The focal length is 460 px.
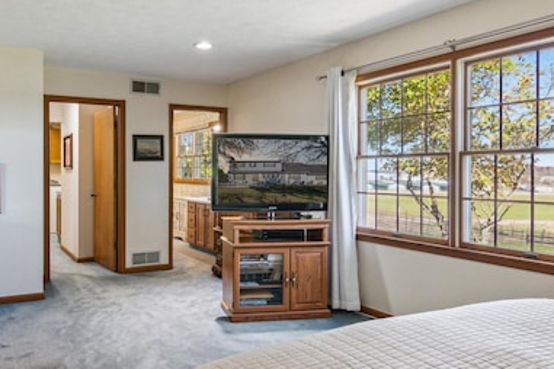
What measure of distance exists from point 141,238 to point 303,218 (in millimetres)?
2296

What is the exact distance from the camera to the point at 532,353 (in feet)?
4.83

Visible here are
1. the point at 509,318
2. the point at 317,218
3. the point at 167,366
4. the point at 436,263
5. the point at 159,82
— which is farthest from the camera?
the point at 159,82

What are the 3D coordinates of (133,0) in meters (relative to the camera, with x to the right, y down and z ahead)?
(-0.99, -1.26, 3.03)

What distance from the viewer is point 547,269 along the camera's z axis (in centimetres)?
296

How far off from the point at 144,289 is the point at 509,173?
11.5 ft

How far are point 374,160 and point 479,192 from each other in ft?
3.20

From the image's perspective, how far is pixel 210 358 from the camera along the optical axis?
3090mm

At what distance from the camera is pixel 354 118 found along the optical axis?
4.19 m

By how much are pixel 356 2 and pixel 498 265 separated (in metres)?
2.00

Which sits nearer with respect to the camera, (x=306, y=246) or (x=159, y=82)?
(x=306, y=246)

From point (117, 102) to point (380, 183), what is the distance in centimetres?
315

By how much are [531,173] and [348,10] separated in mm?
1648

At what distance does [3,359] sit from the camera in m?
2.85

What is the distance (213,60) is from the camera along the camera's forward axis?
474 cm

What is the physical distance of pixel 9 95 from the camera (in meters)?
4.07

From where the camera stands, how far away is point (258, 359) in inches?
52.9

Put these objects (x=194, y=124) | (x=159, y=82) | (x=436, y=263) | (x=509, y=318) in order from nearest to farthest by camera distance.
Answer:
1. (x=509, y=318)
2. (x=436, y=263)
3. (x=159, y=82)
4. (x=194, y=124)

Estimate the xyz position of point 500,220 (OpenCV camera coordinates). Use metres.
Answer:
(1.49, 0.24, 3.32)

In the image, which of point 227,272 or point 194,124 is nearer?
point 227,272

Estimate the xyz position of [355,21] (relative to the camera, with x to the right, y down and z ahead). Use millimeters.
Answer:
(594, -1275, 3650)

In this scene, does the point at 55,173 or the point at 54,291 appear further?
the point at 55,173

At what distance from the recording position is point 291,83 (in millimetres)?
4983
